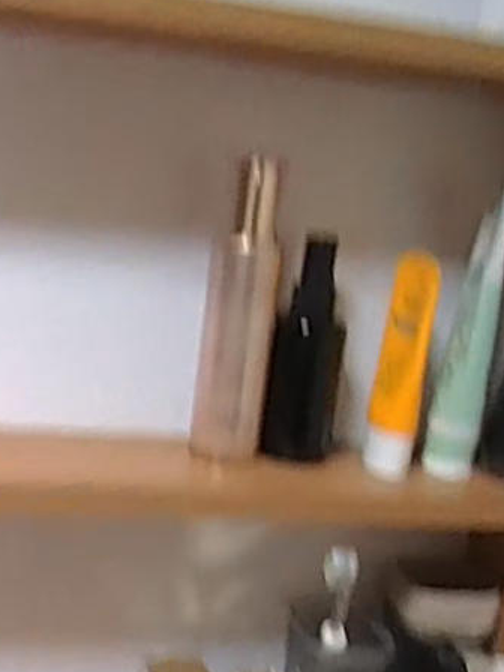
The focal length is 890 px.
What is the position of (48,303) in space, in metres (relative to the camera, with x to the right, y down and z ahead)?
(-0.122, -0.019, 0.530)

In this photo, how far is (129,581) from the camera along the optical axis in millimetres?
580

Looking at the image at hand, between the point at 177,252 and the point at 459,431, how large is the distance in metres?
0.205

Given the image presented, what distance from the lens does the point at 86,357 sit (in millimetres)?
539

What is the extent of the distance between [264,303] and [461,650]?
0.868ft

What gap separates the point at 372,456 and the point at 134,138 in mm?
234

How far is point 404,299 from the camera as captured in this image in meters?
0.546

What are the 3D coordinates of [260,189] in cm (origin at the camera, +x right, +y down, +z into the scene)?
(0.4, -7.9, 50.4)

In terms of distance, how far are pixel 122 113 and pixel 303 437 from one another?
213mm

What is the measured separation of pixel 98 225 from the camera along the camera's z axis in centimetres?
52.5

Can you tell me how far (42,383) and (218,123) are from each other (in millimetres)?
184

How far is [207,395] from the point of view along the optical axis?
1.692 ft

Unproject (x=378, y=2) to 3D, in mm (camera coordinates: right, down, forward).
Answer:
(74, -196, 566)

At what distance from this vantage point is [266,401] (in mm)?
524

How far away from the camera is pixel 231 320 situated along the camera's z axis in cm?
51.0

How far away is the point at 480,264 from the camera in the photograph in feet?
1.786

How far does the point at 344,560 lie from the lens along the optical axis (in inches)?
19.10

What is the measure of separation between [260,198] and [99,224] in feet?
0.314
